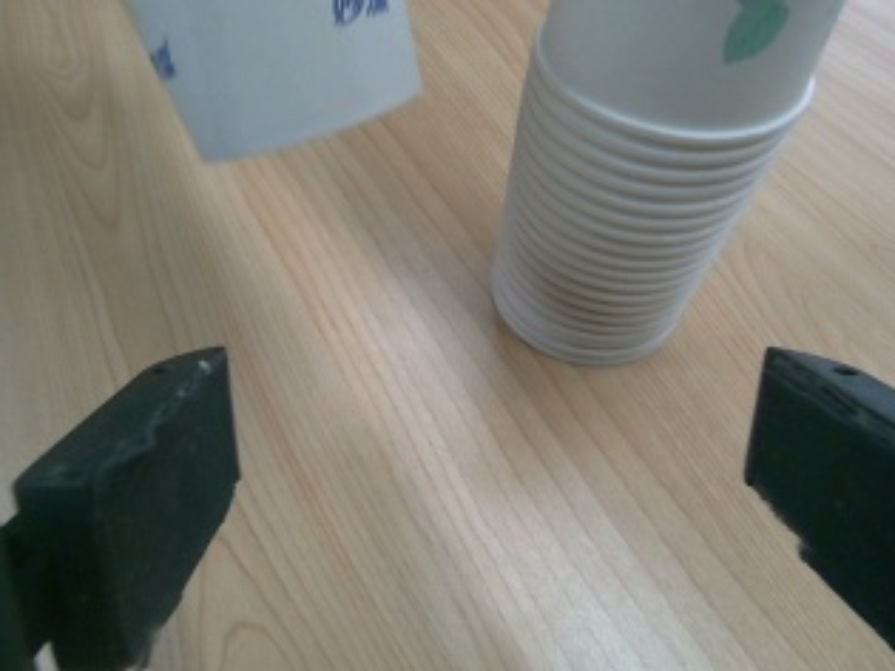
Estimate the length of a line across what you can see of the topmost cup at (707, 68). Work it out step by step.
Physical size ≈ 5.8 cm
Edge pixels: (552, 68), (814, 68)
Size in the image = 814 - 552 = 262 px
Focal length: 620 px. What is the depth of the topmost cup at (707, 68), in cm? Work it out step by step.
Depth = focal length × physical size / size in the image = 620 × 5.8 / 262 = 13.7 cm
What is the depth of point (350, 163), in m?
0.281
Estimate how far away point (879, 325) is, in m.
0.237
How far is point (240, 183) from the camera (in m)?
0.272
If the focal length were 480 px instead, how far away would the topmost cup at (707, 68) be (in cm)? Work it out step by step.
Depth = focal length × physical size / size in the image = 480 × 5.8 / 262 = 10.6 cm
